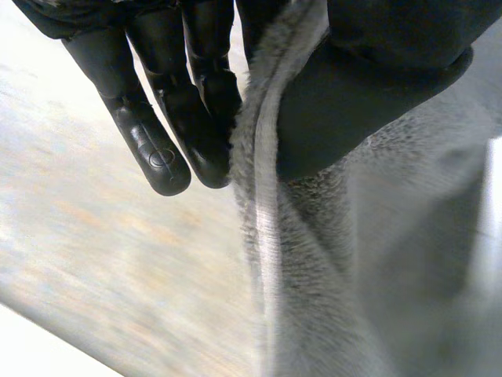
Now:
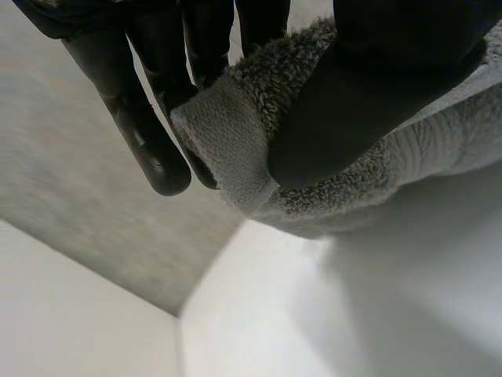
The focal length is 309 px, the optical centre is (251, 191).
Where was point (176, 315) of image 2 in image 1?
out of view
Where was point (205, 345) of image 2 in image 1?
out of view
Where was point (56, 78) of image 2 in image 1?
[159, 229]
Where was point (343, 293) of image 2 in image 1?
out of view
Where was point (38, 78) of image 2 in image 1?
[145, 232]
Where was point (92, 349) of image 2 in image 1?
out of view
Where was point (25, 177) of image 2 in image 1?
[140, 328]
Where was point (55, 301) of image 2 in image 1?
out of view
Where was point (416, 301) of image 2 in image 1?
out of view
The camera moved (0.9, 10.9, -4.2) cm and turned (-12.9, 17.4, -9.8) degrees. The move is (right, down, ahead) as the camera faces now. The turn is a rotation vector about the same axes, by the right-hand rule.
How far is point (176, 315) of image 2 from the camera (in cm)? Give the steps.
Match in image 1: out of view, so can't triangulate
Estimated depth ≈ 68.0 cm
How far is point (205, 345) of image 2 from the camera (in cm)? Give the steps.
Match in image 1: out of view, so can't triangulate
Estimated depth ≈ 49.1 cm
